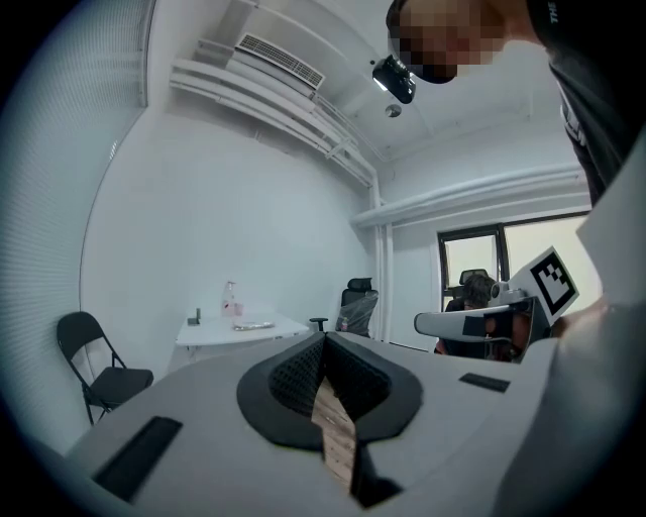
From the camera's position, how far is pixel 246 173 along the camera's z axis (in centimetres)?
135.6

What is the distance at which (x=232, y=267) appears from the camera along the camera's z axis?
122.0 centimetres

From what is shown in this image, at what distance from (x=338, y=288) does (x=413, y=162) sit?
7.509ft

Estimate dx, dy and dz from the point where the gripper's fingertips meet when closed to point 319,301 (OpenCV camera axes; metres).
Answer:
(-0.061, 0.486, 1.716)

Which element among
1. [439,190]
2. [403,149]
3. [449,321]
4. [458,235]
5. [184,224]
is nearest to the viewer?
[449,321]

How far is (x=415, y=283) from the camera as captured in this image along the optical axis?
1.932 metres

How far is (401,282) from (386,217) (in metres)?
0.958

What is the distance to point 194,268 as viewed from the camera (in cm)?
100.6

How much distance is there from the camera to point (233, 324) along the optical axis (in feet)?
2.752

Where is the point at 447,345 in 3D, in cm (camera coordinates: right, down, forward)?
(14.2, 10.2, 13.2)

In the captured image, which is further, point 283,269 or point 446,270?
point 446,270

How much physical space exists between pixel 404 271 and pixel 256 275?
1.929m

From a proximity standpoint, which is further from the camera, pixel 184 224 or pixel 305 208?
pixel 305 208

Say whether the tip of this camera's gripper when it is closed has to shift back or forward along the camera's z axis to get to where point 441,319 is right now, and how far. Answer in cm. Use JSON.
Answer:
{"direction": "forward", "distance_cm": 2.1}

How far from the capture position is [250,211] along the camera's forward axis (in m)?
1.369

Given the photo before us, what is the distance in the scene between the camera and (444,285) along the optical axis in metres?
1.853

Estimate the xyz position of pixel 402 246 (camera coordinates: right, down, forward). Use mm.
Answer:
(1174, -160, 2131)

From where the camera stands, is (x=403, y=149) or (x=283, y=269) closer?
(x=283, y=269)

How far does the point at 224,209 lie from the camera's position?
3.948 feet

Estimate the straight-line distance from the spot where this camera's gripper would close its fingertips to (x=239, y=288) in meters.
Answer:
1.380

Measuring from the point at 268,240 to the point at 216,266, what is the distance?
0.550 metres

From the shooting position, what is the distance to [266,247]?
145.7 cm

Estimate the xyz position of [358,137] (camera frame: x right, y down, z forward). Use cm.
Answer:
(51.6, -176.9, 187.8)

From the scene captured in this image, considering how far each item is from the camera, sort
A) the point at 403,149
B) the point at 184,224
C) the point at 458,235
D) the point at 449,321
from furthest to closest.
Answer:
the point at 403,149 > the point at 458,235 > the point at 184,224 > the point at 449,321

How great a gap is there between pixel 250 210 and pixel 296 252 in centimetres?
65.1

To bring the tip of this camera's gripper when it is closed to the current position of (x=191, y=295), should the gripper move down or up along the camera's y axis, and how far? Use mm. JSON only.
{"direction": "down", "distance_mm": 247}

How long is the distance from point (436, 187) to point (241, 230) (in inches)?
96.86
